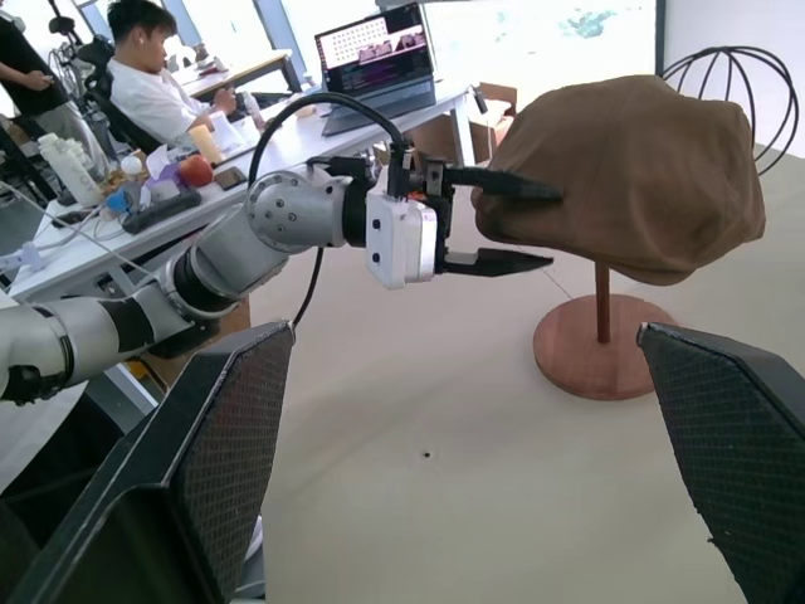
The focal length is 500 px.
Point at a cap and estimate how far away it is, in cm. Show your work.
Pixel: (630, 178)
Edge pixels: (503, 138), (764, 211)
Size in pixels = √((764 − 503)² + (211 − 138)²) = 271 px
True size ≈ 18.5 cm
Depth = focal length × true size / size in pixels = 500 × 18.5 / 271 = 34.1 cm
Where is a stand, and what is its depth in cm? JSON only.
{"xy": [601, 342], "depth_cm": 48.4}
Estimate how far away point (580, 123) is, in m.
0.342
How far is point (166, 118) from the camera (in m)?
1.571
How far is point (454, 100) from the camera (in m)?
1.326
